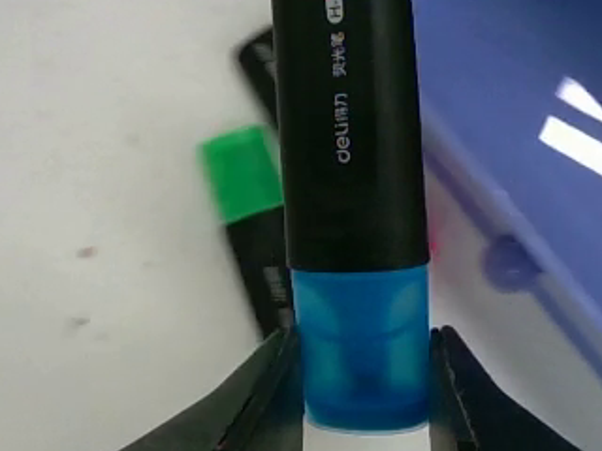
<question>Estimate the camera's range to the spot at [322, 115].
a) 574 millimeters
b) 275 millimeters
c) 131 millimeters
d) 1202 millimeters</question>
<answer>c)</answer>
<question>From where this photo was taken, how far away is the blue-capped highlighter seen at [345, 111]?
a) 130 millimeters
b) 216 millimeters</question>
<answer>a)</answer>
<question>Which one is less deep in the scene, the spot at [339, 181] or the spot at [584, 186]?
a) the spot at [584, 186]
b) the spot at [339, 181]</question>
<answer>b)</answer>
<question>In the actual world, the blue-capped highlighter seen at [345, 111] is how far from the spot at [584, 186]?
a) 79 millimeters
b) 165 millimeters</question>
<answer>b)</answer>
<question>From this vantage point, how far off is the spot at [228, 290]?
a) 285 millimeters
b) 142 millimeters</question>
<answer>a)</answer>
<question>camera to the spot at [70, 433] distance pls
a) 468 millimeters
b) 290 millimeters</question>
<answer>b)</answer>
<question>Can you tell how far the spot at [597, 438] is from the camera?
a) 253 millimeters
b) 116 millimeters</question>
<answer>a)</answer>
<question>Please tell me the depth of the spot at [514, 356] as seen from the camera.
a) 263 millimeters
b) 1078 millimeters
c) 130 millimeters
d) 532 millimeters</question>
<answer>a)</answer>
